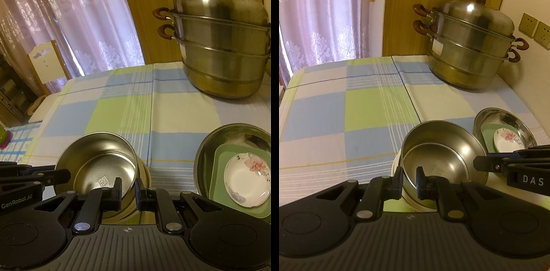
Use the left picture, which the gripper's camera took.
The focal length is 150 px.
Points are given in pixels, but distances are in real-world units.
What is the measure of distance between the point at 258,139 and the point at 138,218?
28.2 cm

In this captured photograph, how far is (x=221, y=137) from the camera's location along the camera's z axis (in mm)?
279

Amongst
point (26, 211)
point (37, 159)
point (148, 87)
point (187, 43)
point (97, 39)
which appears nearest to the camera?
point (26, 211)

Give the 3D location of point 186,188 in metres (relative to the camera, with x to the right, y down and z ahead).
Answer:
(0.092, 0.094, 0.260)

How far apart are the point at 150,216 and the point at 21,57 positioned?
2.122m

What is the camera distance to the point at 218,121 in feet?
1.102

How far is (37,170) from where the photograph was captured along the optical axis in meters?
0.157

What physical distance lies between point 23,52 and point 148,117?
190.4cm

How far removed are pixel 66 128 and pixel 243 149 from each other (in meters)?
0.465

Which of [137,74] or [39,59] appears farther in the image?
[39,59]

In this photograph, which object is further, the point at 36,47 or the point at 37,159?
the point at 36,47

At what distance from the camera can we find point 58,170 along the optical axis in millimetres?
172

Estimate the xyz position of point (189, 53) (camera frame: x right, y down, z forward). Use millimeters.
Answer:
(138, -206, 339)

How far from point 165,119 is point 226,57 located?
0.713ft

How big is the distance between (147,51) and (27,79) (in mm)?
1947

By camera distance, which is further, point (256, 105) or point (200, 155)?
point (256, 105)

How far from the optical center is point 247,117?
31.9 cm

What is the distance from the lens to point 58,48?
1.082 metres

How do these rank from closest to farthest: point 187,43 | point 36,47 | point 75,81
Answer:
point 187,43
point 75,81
point 36,47

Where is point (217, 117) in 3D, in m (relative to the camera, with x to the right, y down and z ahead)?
(0.201, -0.046, 0.343)

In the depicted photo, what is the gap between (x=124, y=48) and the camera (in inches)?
52.60

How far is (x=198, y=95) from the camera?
0.404 meters

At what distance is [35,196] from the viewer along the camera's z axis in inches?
4.49
